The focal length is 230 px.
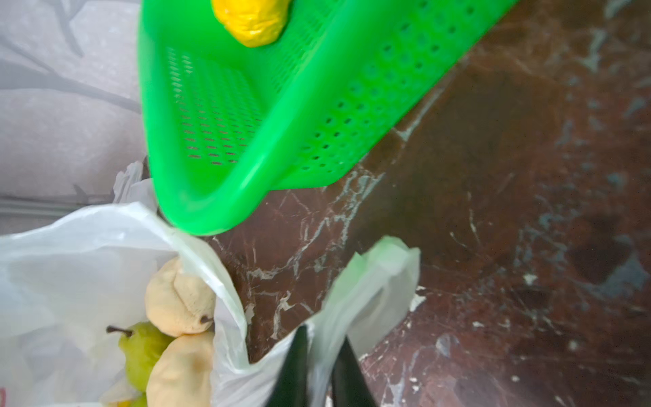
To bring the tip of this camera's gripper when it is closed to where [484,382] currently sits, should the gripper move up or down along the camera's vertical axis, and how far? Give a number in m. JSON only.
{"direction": "down", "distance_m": 0.025}

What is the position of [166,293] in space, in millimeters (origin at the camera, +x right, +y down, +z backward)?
(-132, 72, -199)

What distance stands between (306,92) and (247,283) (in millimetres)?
200

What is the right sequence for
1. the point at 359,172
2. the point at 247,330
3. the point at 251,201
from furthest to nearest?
the point at 247,330 → the point at 359,172 → the point at 251,201

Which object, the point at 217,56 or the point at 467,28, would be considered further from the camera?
the point at 217,56

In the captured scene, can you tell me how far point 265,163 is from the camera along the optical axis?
0.237ft

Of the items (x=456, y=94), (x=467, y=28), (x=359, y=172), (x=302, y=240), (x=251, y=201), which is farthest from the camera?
(x=302, y=240)

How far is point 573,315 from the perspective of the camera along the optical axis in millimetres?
90

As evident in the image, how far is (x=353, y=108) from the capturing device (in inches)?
4.01

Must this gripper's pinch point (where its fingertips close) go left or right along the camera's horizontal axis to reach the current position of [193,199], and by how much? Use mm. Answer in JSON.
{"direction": "left", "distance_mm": 58}

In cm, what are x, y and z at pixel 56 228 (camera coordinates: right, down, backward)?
(-19.1, 1.6, -16.6)

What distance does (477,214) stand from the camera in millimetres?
113

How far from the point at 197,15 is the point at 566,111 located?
284 millimetres

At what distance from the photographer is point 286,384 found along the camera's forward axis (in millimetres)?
64

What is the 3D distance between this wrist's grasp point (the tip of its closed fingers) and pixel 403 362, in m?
0.07

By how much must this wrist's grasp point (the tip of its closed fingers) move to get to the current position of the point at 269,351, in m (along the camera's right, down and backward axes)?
(-0.042, 0.066, -0.100)

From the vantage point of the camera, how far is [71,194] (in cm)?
57.1

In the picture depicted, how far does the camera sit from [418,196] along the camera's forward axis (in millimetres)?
132

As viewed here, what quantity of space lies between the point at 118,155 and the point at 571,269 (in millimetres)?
706

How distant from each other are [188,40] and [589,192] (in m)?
0.29

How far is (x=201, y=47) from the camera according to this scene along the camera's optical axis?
0.22 m

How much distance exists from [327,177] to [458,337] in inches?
4.14

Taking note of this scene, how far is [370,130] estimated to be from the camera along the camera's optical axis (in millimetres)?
125

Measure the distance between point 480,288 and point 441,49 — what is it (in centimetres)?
10.5

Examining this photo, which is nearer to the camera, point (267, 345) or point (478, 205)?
point (478, 205)

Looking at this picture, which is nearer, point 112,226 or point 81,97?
point 112,226

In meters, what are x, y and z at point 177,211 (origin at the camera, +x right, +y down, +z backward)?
(-0.065, 0.003, -0.106)
